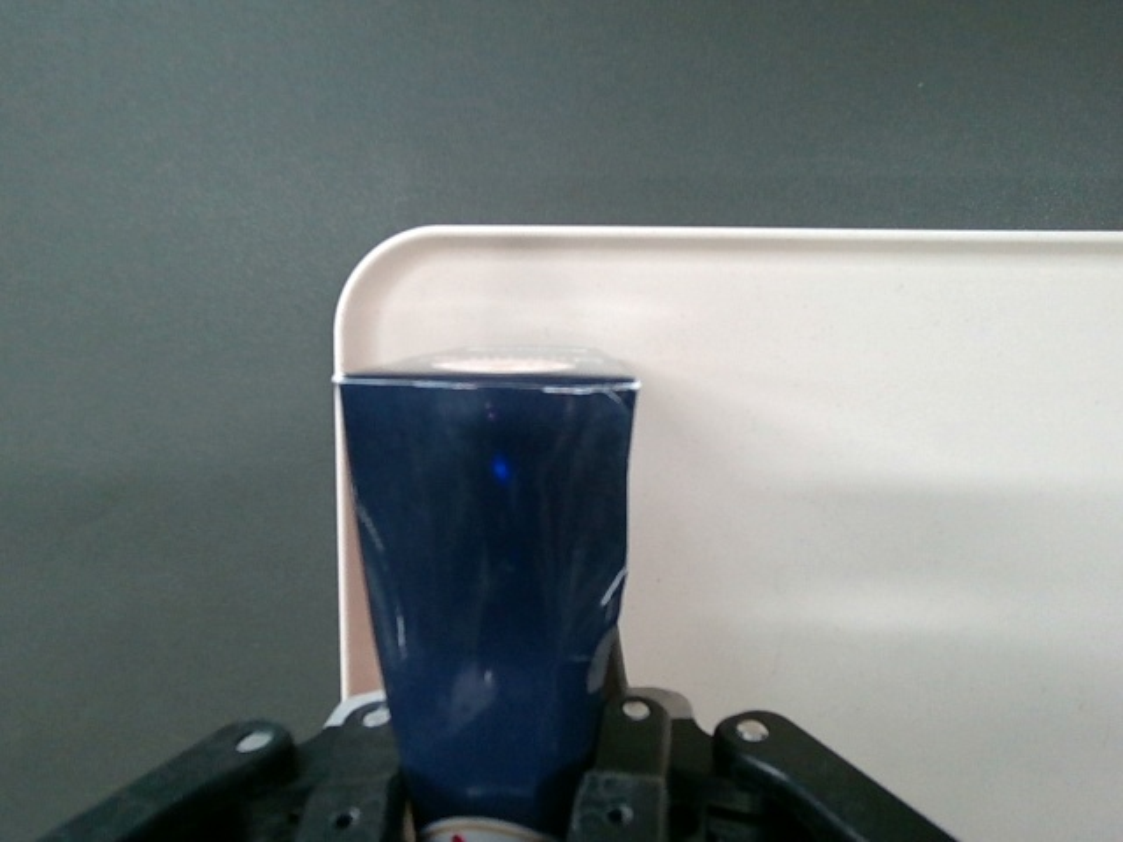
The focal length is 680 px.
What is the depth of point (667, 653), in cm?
22.6
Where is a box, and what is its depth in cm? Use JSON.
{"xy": [492, 579], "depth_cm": 8.8}
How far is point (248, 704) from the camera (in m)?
0.241
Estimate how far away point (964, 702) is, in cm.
22.4
